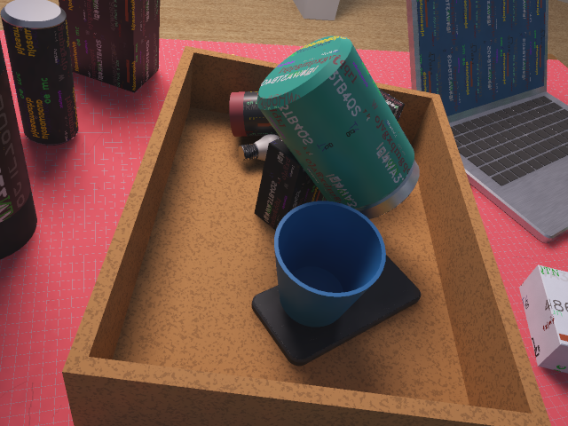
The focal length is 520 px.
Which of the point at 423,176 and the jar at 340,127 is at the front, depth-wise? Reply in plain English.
The closer one is the jar at 340,127.
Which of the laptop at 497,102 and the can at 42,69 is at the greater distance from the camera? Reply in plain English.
The laptop lies farther out.
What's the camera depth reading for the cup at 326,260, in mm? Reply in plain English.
Maybe 443 millimeters.
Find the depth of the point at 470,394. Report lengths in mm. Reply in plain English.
Estimated at 408 millimeters.
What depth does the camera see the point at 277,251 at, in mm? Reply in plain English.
Estimated at 368 millimeters.
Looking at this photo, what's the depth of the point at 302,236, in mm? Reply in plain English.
419 millimeters from the camera.
